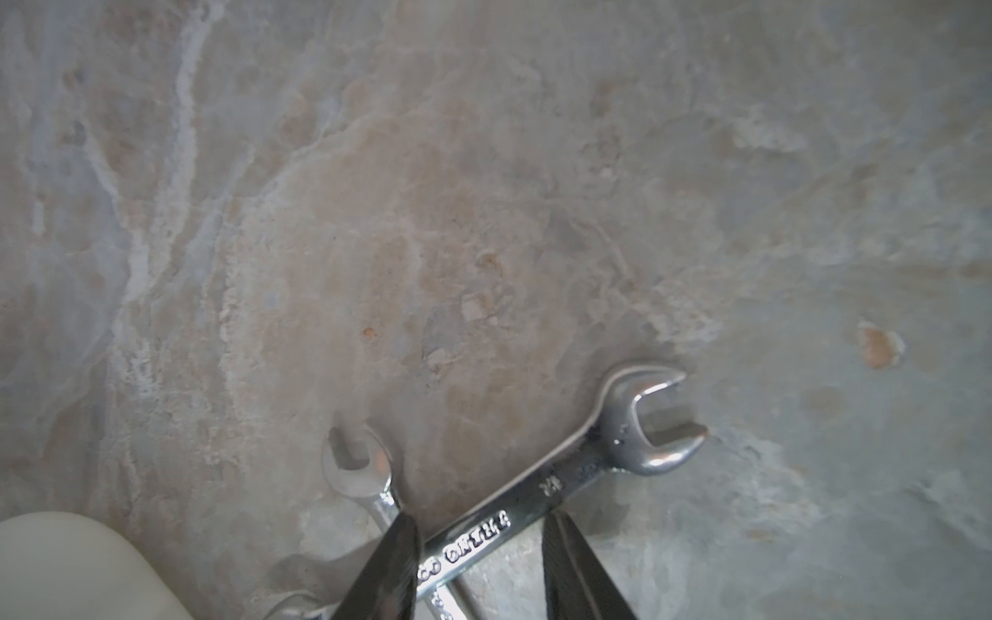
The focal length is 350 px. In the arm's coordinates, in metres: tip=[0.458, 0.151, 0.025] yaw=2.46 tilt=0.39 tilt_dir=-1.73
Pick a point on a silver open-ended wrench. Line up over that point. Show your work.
Silver open-ended wrench: pixel (558, 486)
Spot straight below the gripper: (486, 520)
Error right in the picture ≈ 0.020 m
Error up in the picture ≈ 0.011 m
Picture right, in the arm's axes = (cos(yaw), sin(yaw)) = (cos(2.46), sin(2.46)) = (-0.777, 0.630)
Picture up, in the arm's axes = (-sin(yaw), cos(yaw)) = (-0.630, -0.777)
Move = error right * picture right + error up * picture up = 0.020 * (-0.777, 0.630) + 0.011 * (-0.630, -0.777) = (-0.022, 0.004) m
Goal = tip + move = (0.458, 0.151) + (-0.022, 0.004) = (0.436, 0.155) m
Distance to move = sqrt((-0.022)^2 + 0.004^2) = 0.022 m
Already lined up (within 0.02 m)? 0.022 >= 0.02, so no
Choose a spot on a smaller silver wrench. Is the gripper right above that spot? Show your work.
Smaller silver wrench: pixel (376, 486)
Spot straight below the gripper: (486, 520)
Error right in the picture ≈ -0.035 m
Error up in the picture ≈ 0.002 m
Picture right, in the arm's axes = (cos(yaw), sin(yaw)) = (cos(2.46), sin(2.46)) = (-0.777, 0.630)
Picture up, in the arm's axes = (-sin(yaw), cos(yaw)) = (-0.630, -0.777)
Move = error right * picture right + error up * picture up = -0.035 * (-0.777, 0.630) + 0.002 * (-0.630, -0.777) = (0.026, -0.024) m
Goal = tip + move = (0.458, 0.151) + (0.026, -0.024) = (0.484, 0.127) m
Distance to move = sqrt(0.026^2 + (-0.024)^2) = 0.035 m
Lined up (within 0.02 m)? 0.035 >= 0.02, so no
